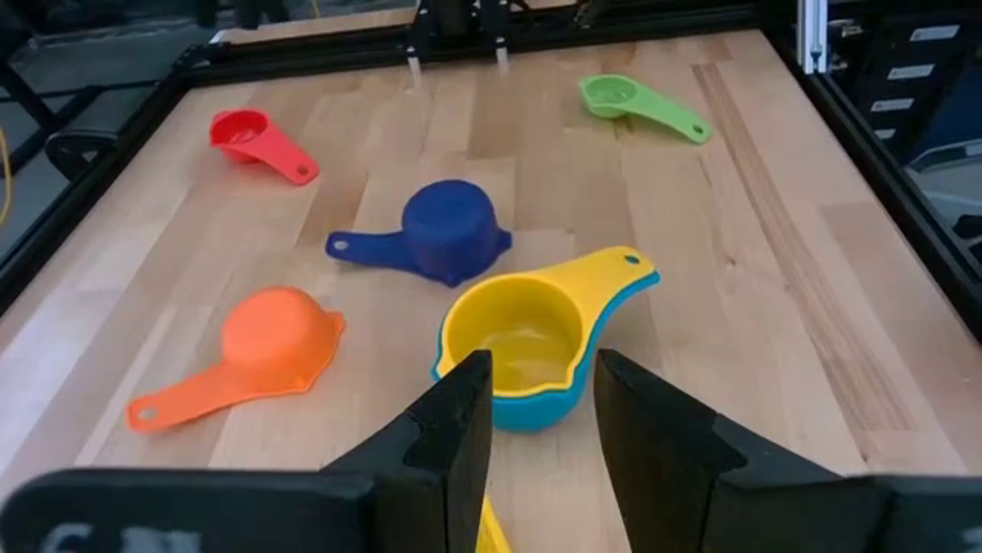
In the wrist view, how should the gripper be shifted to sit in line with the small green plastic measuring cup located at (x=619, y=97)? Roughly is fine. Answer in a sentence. The move is 4 inches right and 2 inches up.
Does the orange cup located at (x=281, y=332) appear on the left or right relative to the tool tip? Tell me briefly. From what I can see, left.
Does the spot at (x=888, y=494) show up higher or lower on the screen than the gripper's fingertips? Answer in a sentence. In the image, the spot at (x=888, y=494) appears lower than the gripper's fingertips.
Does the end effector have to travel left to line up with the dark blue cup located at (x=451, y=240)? yes
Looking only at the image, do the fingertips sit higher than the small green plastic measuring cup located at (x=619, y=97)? No.
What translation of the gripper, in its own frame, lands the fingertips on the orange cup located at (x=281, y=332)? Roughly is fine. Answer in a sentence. Measured from the fingertips in the gripper frame, the orange cup located at (x=281, y=332) lies 6 inches left, 3 inches down and 7 inches forward.
